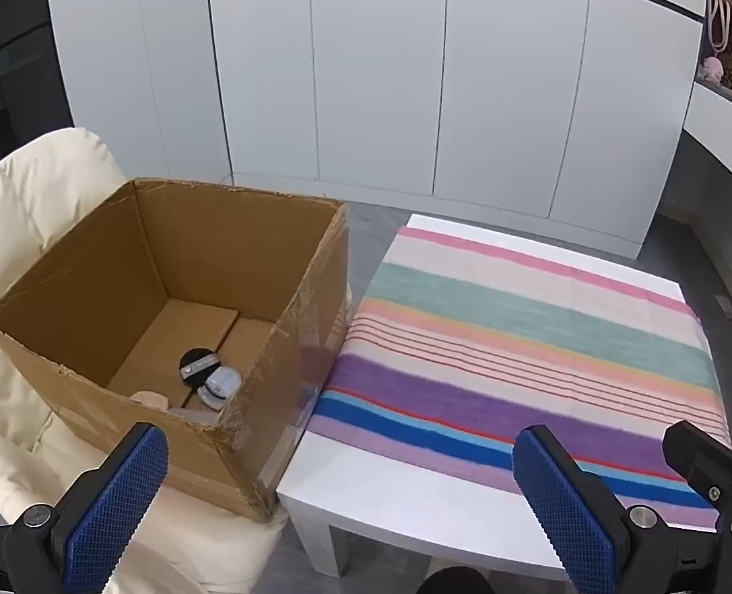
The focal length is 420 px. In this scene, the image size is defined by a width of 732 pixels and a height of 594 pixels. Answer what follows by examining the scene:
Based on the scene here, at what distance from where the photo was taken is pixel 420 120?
138.7cm

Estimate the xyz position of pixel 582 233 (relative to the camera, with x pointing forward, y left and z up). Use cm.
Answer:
(147.3, -86.8, 25.5)

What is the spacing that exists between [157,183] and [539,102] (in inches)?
49.48

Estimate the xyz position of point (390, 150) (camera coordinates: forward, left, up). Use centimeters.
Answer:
(149.2, -9.9, 55.5)

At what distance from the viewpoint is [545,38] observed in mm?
1058

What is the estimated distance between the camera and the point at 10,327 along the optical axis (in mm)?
303

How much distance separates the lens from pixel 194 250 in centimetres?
51.2

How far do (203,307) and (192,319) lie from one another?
2.7cm

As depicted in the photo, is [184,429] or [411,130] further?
[411,130]

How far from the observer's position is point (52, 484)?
334mm

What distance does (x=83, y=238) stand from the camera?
1.296ft

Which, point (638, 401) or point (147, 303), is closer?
point (638, 401)

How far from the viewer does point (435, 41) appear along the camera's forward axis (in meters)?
1.18

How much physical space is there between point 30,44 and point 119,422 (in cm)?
101.4

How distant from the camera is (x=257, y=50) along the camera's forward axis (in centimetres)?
133.2

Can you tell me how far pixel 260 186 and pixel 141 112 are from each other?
27.79 inches

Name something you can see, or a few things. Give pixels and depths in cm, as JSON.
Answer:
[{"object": "open brown cardboard box", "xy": [180, 340], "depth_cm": 53.6}]

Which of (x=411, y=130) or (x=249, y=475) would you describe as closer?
(x=249, y=475)
